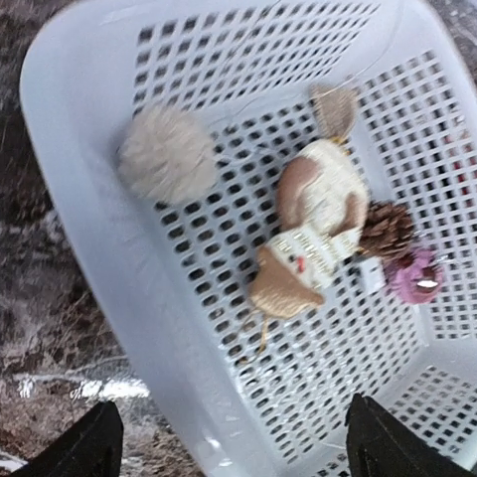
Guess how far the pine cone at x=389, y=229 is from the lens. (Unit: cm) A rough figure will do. about 23cm
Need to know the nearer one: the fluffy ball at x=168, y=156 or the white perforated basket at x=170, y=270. the fluffy ball
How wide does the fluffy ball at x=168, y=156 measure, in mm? about 49mm
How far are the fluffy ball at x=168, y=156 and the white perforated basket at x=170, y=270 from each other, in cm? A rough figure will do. about 7cm
